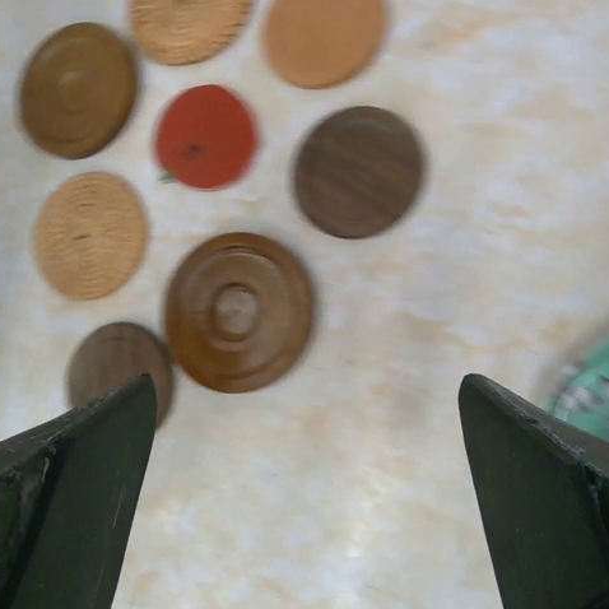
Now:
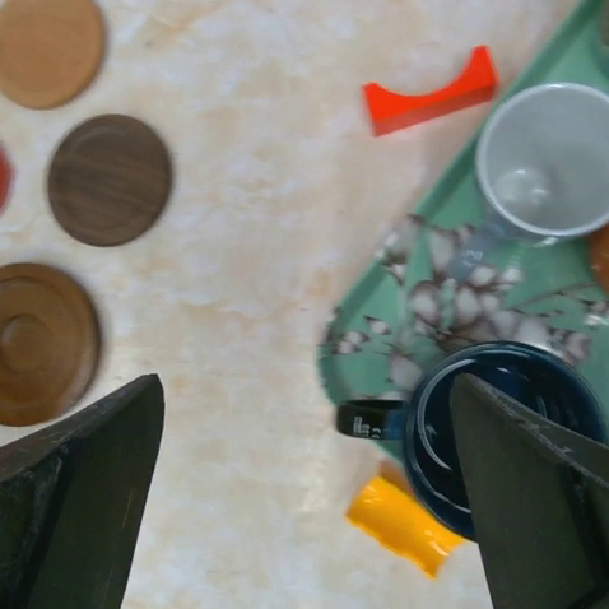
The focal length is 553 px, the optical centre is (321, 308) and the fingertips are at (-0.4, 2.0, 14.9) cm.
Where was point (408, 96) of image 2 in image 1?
out of view
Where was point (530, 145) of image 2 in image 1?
out of view
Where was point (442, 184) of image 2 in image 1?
out of view
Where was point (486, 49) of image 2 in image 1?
out of view
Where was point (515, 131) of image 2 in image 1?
out of view
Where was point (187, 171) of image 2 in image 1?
[440, 180]
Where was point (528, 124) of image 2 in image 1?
out of view
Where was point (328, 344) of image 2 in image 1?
[556, 395]
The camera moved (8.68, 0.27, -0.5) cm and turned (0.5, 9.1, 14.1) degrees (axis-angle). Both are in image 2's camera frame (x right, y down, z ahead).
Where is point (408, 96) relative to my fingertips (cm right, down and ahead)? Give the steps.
Same point in image 1: out of view, so can't triangulate
Depth ≈ 32.0 cm
Right of the camera = (x - centre x) × depth / focal length = (408 - 321) × 32.0 / 553 = 5.0 cm
Down from the camera = (y - centre y) × depth / focal length = (96 - 308) × 32.0 / 553 = -12.3 cm
From the fingertips = (right, down, depth) - fingertips = (5.0, -12.3, 32.0) - (-0.4, 2.0, 14.9) = (5.4, -14.3, 17.1) cm
Is that point where the fingertips would close? no
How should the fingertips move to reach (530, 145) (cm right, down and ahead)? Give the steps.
Same point in image 1: out of view, so can't triangulate
Depth ≈ 28.3 cm
Right of the camera = (x - centre x) × depth / focal length = (530 - 321) × 28.3 / 553 = 10.7 cm
Down from the camera = (y - centre y) × depth / focal length = (145 - 308) × 28.3 / 553 = -8.3 cm
From the fingertips = (right, down, depth) - fingertips = (10.7, -8.3, 28.3) - (-0.4, 2.0, 14.9) = (11.1, -10.3, 13.4) cm
Is that point where the fingertips would close? no
